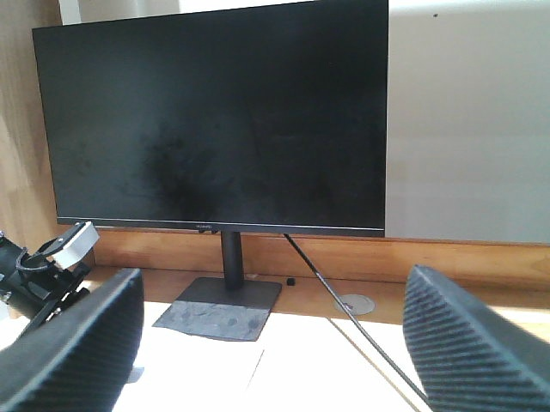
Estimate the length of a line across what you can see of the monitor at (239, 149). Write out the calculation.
True size ≈ 54.3 cm
Opposite edges: (50, 168), (386, 135)
Size in pixels = √((386 − 50)² + (168 − 135)²) = 338 px
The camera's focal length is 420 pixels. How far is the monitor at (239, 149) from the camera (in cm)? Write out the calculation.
Depth = focal length × true size / size in pixels = 420 × 54.3 / 338 = 67.5 cm
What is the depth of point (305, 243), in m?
0.82
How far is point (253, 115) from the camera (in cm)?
60.7
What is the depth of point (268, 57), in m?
0.59
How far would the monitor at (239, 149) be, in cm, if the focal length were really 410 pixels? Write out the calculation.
Depth = focal length × true size / size in pixels = 410 × 54.3 / 338 = 65.9 cm
